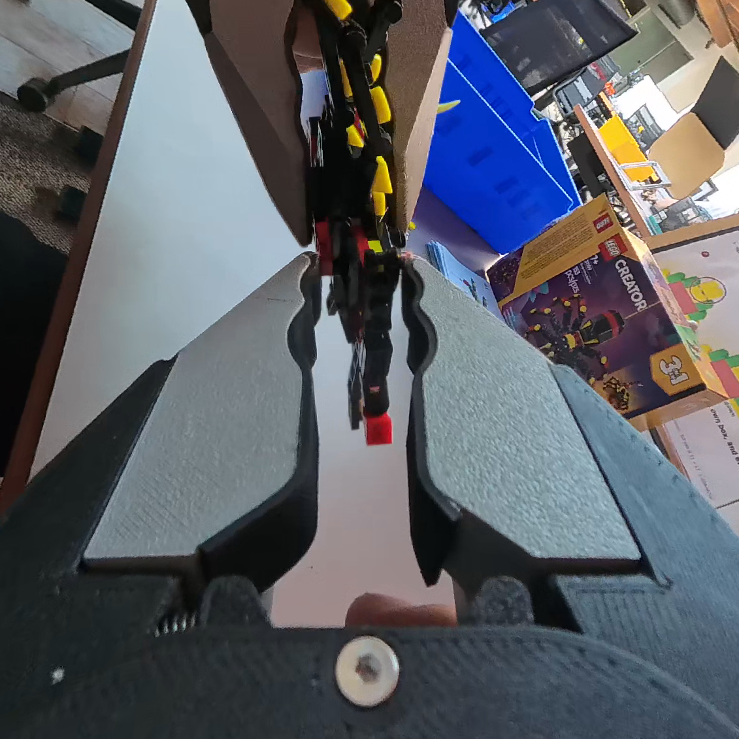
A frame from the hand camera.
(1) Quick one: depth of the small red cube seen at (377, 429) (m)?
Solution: 0.141
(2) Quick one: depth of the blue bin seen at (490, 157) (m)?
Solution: 0.496
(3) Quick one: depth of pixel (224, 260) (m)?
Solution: 0.280
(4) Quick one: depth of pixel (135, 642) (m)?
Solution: 0.059
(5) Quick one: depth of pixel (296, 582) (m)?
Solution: 0.237
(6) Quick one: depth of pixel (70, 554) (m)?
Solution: 0.066
